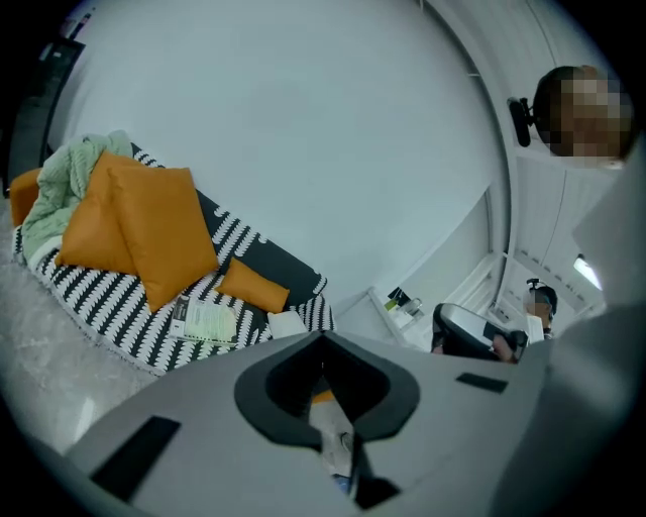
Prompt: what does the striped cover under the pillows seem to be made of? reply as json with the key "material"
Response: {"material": "fabric"}

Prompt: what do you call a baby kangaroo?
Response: a joey

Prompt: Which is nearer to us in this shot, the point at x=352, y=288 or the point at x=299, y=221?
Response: The point at x=299, y=221.

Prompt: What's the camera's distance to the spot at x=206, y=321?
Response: 473 millimetres.

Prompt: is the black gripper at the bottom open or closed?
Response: open a bit

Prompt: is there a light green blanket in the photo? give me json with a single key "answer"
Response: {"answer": "yes"}

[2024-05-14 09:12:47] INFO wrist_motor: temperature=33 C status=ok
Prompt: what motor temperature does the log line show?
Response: 33 c

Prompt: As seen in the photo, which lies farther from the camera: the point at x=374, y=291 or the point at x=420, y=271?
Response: The point at x=420, y=271.

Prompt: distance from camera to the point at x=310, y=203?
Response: 804 millimetres.

